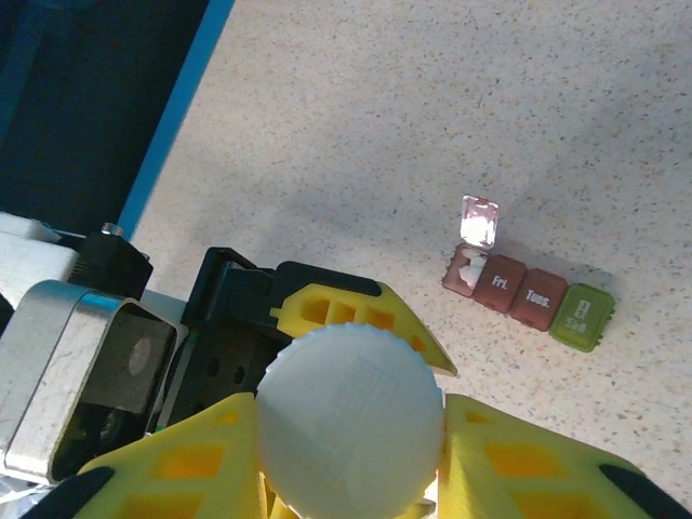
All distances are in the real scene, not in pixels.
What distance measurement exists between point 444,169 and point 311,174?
151mm

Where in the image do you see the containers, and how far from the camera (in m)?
(530,295), 0.295 m

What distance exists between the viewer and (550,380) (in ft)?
0.981

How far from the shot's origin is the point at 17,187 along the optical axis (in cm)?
56.7

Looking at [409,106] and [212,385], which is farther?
[409,106]

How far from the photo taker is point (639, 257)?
0.284 m

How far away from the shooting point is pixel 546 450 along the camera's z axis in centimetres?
6.9

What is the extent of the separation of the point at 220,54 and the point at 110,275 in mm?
584

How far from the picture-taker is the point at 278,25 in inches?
21.18

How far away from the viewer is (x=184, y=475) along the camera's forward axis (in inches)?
2.82

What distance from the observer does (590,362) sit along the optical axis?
288 mm

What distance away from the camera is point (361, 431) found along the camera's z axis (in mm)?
82

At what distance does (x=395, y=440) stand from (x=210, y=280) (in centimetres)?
11.0

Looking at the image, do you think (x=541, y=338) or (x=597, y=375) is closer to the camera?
(x=597, y=375)

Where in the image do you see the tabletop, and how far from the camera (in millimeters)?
(433,97), 395 millimeters

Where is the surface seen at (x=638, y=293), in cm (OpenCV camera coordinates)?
(19.5, 2.0, 28.1)

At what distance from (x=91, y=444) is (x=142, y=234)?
58.1 cm

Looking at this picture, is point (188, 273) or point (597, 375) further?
point (188, 273)

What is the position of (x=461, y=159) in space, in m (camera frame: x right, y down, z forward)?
(0.099, -0.091, 0.368)
